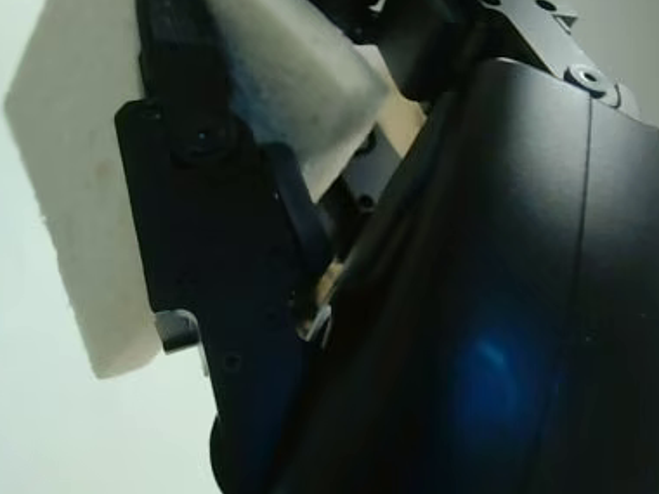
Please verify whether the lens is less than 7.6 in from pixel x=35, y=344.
No
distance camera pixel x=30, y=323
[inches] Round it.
About 14 in
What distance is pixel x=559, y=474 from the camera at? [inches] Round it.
About 2 in
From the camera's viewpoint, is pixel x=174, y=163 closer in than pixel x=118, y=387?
Yes
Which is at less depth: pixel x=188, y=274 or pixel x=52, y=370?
Pixel x=188, y=274
